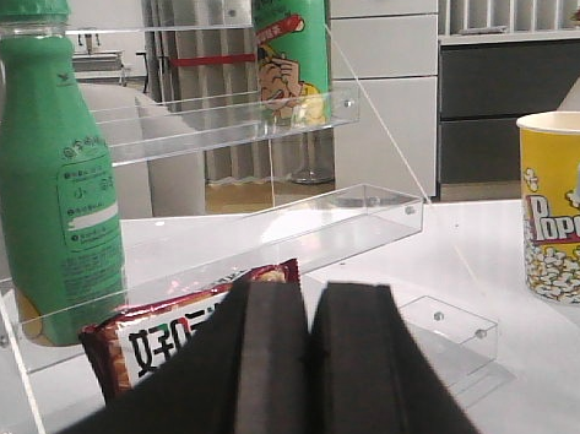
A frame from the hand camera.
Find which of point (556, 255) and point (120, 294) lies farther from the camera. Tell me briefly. Point (556, 255).
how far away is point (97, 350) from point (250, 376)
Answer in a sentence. I get 273 mm.
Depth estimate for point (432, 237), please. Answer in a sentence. It's roughly 804 mm from the lens.
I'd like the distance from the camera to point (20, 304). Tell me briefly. Roughly 371 mm from the viewpoint.
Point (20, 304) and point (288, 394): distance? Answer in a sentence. The distance is about 330 mm.
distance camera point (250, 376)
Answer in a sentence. Its depth is about 85 mm.
